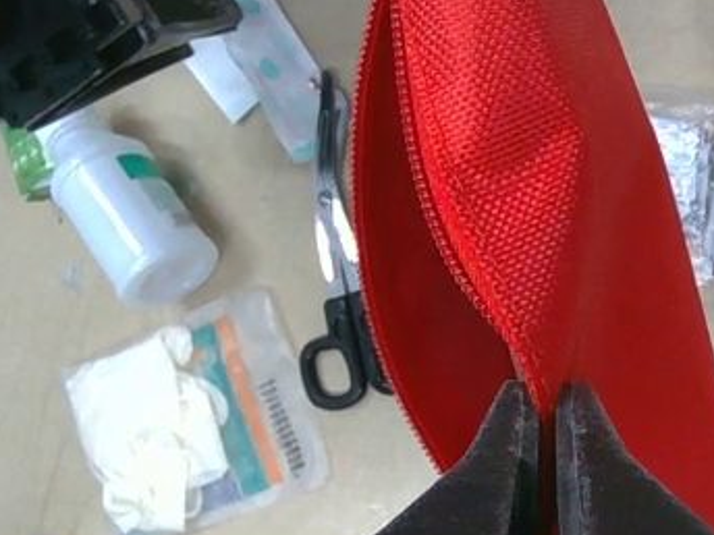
1. How far away from the viewer does the point at (445, 17) sit? Tell me briefly.
The depth is 12.7 centimetres.
2. Check whether the point at (241, 303) lies at a greater depth than the point at (588, 48). (yes/no)
Yes.
3. Which of the point at (28, 527) and the point at (320, 484) is at the front, depth-wise? Tell me briefly.
The point at (320, 484) sits closer.
